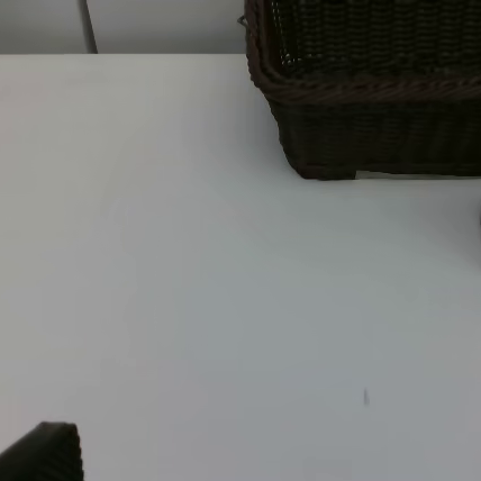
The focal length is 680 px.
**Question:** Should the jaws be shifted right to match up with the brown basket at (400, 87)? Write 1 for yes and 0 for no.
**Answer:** 1

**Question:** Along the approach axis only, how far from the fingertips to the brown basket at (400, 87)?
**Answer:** I'd say 36.6 cm.

